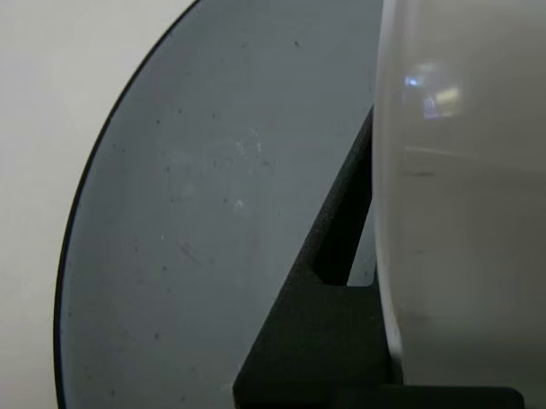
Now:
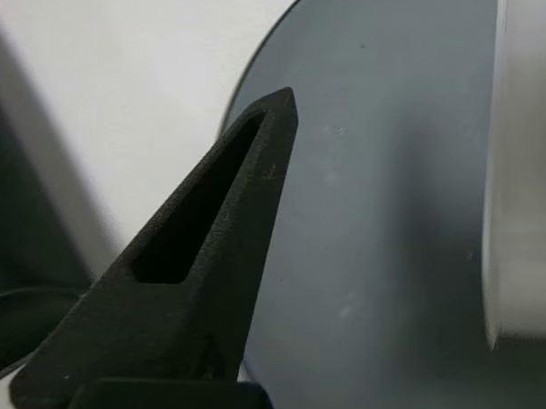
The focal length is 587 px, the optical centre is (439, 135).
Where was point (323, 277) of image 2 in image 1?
[218, 335]
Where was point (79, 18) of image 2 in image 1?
out of view
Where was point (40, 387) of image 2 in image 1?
on the gripper
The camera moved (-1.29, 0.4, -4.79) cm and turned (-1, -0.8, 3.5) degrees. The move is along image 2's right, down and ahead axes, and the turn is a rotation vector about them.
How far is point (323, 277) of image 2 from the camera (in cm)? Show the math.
Same point in image 1: (218, 335)
Lens distortion: small
Without the rotation = (218, 335) rotated by (1, 0.8, -3.5) degrees = (241, 335)
Disparity in x = 241 - 323 = -82 px
Pixels from centre = 241 - 439 = -198 px
Depth = (focal length * move right - pixels from centre * move ahead) / disparity = (587 * (-1.29) - (-198) * (-4.79)) / (-82) = (-757.23 - 948.42) / (-82) = -1705.65 / (-82) = 20.8 cm
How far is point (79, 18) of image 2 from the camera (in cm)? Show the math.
Same point in image 1: out of view, so can't triangulate
Depth ≈ 27.4 cm
